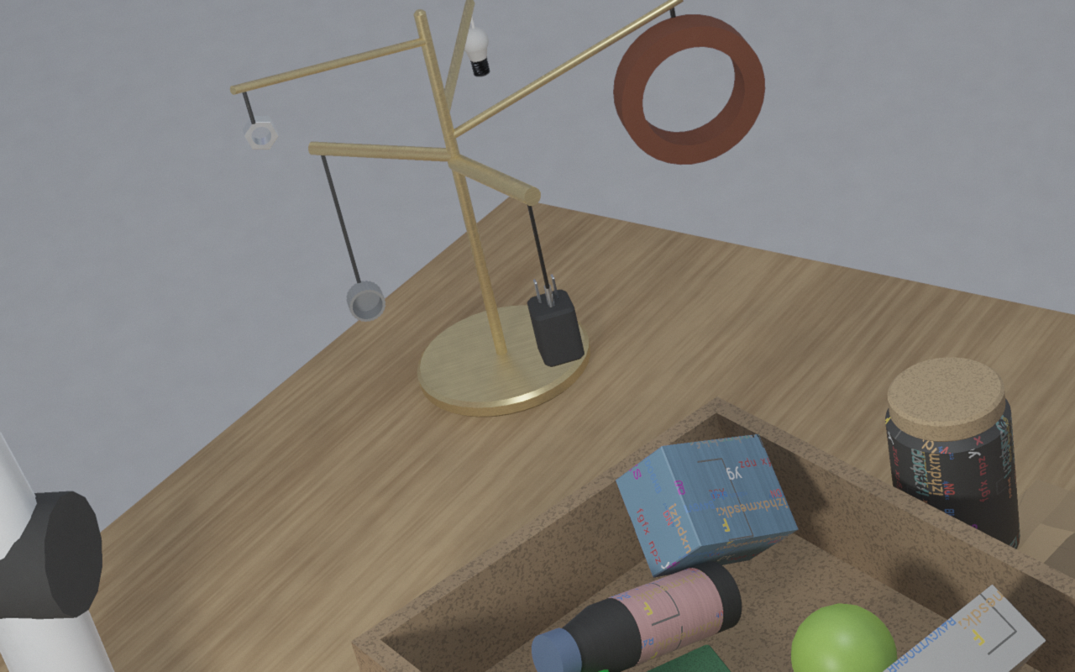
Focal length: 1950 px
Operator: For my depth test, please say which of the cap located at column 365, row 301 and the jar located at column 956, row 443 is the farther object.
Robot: The cap, I'd say.
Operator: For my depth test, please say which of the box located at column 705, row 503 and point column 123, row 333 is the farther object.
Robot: Point column 123, row 333, I'd say.
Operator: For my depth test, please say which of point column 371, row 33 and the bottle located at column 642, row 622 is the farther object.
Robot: Point column 371, row 33, I'd say.
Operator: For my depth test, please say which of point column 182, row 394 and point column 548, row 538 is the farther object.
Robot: Point column 182, row 394, I'd say.
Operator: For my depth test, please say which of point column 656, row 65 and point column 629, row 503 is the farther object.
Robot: Point column 656, row 65, I'd say.
